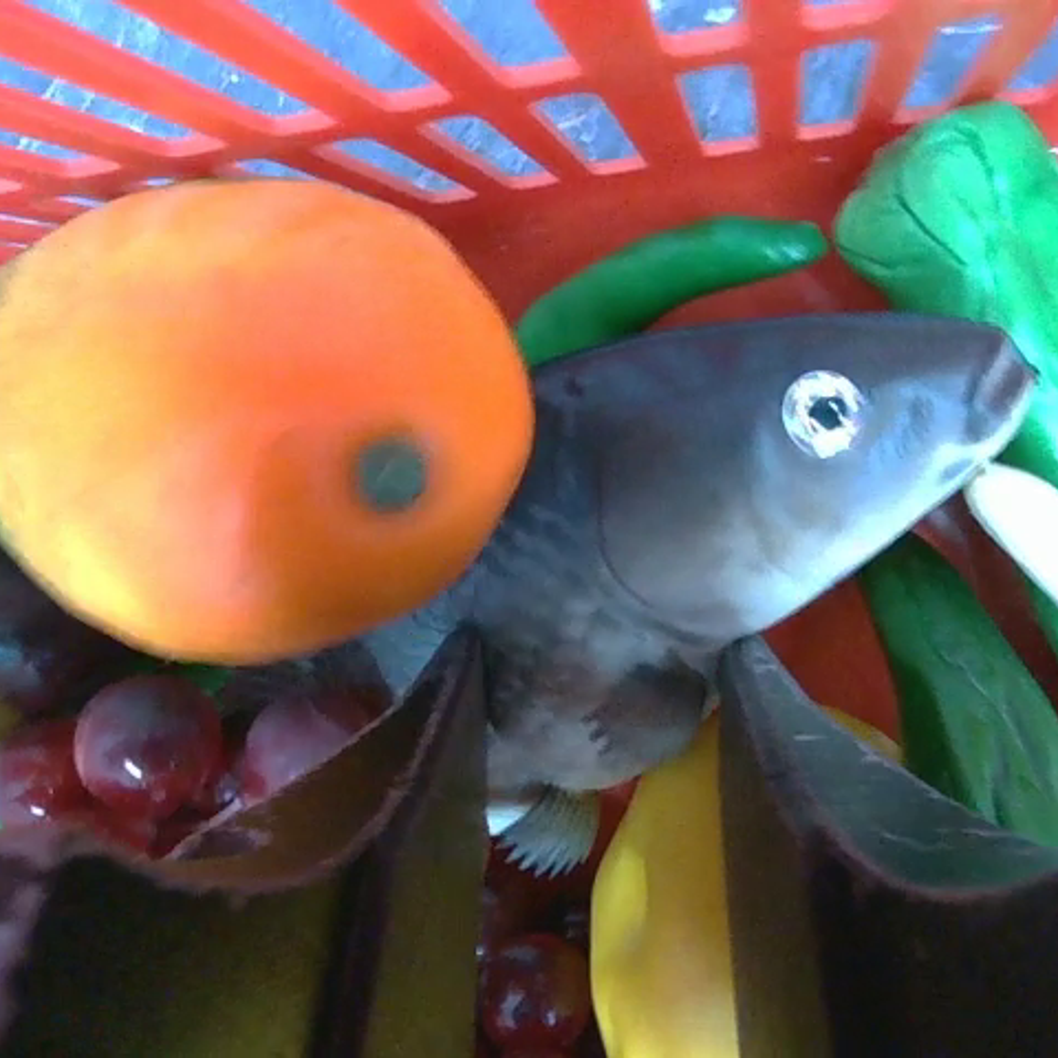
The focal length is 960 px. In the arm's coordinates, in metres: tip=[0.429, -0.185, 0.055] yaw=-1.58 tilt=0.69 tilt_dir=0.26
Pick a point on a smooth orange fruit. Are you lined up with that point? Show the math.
Smooth orange fruit: pixel (239, 340)
Going straight down, the gripper lands at: (608, 650)
Gap right in the picture ≈ -0.027 m
Gap up in the picture ≈ 0.050 m
Picture right, in the arm's axes = (cos(yaw), sin(yaw)) = (cos(-1.58), sin(-1.58)) = (-0.009, -1.000)
Picture up, in the arm's axes = (-sin(yaw), cos(yaw)) = (1.000, -0.009)
Move = gap right × picture right + gap up × picture up = -0.027 × (-0.009, -1.000) + 0.050 × (1.000, -0.009) = (0.050, 0.027) m
Goal = tip + move = (0.429, -0.185) + (0.050, 0.027) = (0.479, -0.158) m
Distance to move = √(0.050² + 0.027²) = 0.057 m
Lined up (within 0.02 m)? 0.057 ≥ 0.02, so no
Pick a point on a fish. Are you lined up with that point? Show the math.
Fish: pixel (752, 446)
Going straight down, the gripper lands at: (608, 650)
Gap right in the picture ≈ 0.023 m
Gap up in the picture ≈ 0.034 m
Picture right, in the arm's axes = (cos(yaw), sin(yaw)) = (cos(-1.58), sin(-1.58)) = (-0.009, -1.000)
Picture up, in the arm's axes = (-sin(yaw), cos(yaw)) = (1.000, -0.009)
Move = gap right × picture right + gap up × picture up = 0.023 × (-0.009, -1.000) + 0.034 × (1.000, -0.009) = (0.034, -0.023) m
Goal = tip + move = (0.429, -0.185) + (0.034, -0.023) = (0.463, -0.208) m
Distance to move = √(0.034² + (-0.023)²) = 0.041 m
Lined up (within 0.02 m)? 0.041 ≥ 0.02, so no
